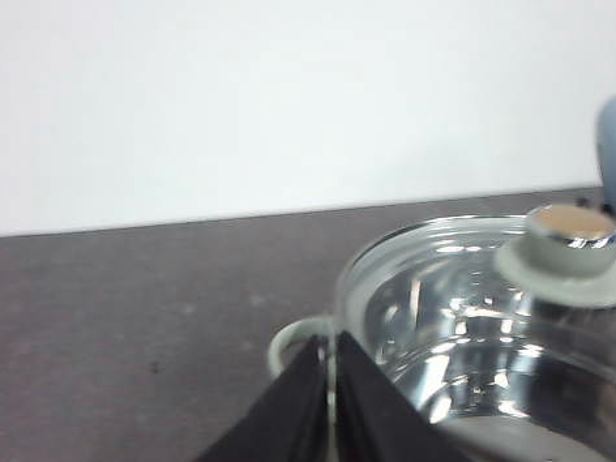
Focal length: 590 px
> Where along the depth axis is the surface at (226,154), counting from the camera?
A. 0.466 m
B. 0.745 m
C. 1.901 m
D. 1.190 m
B.
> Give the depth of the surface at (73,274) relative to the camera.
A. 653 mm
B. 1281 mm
A.
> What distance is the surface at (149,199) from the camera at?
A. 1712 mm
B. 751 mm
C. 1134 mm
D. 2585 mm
B.
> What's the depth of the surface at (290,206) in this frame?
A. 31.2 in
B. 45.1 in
A.
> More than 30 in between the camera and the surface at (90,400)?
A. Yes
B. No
B.
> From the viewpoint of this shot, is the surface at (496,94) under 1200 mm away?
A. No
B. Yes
B.
